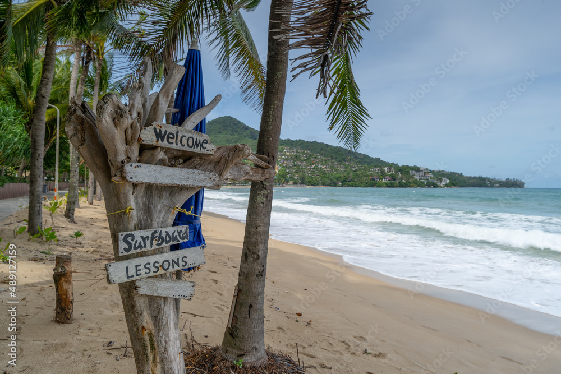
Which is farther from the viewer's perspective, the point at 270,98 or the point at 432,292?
the point at 432,292

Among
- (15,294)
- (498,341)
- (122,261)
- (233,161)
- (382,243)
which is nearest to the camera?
(122,261)

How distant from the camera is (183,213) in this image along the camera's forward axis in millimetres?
2432

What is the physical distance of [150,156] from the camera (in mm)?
1877

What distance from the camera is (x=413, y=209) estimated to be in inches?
982

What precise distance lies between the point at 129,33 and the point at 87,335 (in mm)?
4152

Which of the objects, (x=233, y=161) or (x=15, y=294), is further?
(x=15, y=294)

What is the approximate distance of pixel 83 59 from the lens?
12617 mm

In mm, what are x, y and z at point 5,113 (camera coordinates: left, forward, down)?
(15818, 17484, -4225)

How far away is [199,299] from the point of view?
456 cm

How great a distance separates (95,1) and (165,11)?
242 centimetres

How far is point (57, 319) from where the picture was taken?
323 centimetres

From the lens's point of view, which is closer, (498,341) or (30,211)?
(498,341)

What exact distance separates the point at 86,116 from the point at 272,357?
8.65 feet

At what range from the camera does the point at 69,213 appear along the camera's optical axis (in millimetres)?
9336

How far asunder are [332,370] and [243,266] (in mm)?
1534

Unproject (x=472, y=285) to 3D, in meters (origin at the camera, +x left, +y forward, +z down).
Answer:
(-4.31, 6.82, 2.21)

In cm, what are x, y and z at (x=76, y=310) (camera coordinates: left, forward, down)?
(240, 358, 146)

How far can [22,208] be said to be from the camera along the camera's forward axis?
10211mm

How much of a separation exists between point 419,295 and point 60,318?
5.98m

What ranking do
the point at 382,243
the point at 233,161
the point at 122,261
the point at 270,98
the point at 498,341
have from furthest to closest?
the point at 382,243 > the point at 498,341 > the point at 270,98 > the point at 233,161 > the point at 122,261

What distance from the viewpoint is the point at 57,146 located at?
1409 centimetres

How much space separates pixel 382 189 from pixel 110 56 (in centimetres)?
7510
